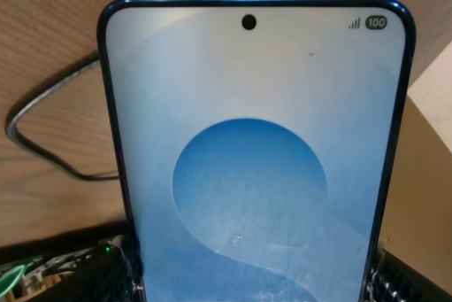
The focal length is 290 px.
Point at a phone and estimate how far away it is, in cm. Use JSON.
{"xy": [256, 85], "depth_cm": 7.2}
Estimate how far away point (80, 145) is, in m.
0.225
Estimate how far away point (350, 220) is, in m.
0.084
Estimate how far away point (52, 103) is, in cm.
16.7
